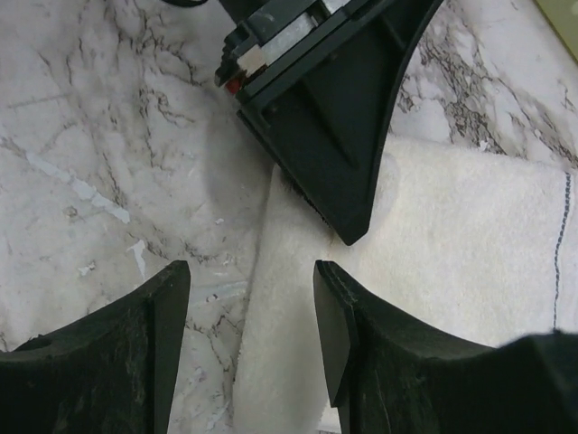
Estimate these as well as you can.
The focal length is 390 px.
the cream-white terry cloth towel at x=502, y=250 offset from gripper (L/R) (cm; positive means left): -14
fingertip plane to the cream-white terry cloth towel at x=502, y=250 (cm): 4
